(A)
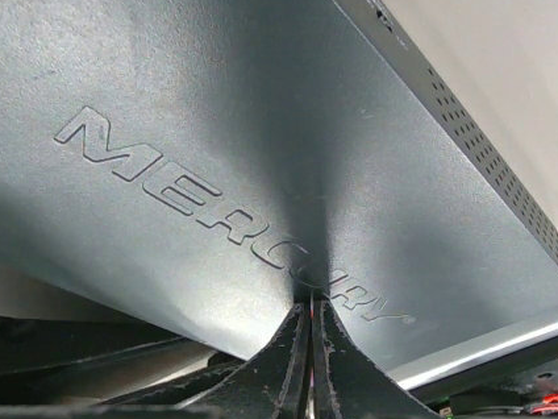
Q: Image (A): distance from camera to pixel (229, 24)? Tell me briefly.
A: It's about 0.080m away.
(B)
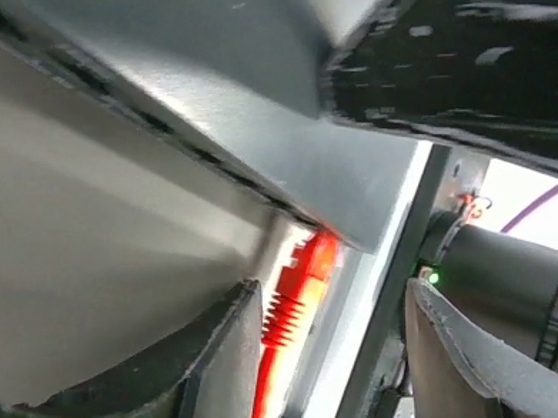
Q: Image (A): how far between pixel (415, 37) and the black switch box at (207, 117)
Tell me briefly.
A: Looks like 0.048m.
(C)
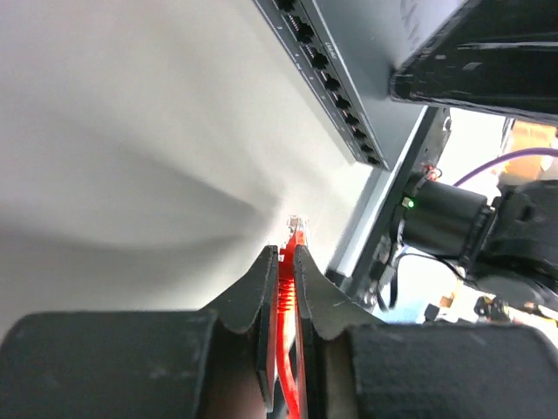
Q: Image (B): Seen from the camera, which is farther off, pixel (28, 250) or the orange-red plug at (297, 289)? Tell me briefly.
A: The orange-red plug at (297, 289) is deeper.
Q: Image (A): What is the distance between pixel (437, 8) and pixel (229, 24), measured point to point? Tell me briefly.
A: My estimate is 0.047m.
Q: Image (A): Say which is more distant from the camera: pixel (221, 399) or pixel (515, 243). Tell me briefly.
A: Pixel (515, 243) lies farther out.
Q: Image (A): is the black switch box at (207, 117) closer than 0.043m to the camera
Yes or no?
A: no
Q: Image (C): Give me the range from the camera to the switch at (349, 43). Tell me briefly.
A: I'd say 0.123m.
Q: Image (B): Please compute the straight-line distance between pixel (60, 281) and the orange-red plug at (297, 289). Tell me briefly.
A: About 0.064m, straight-line.
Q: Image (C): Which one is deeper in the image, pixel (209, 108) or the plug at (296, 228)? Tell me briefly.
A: My answer is the plug at (296, 228).
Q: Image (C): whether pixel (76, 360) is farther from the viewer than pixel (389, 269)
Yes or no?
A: no
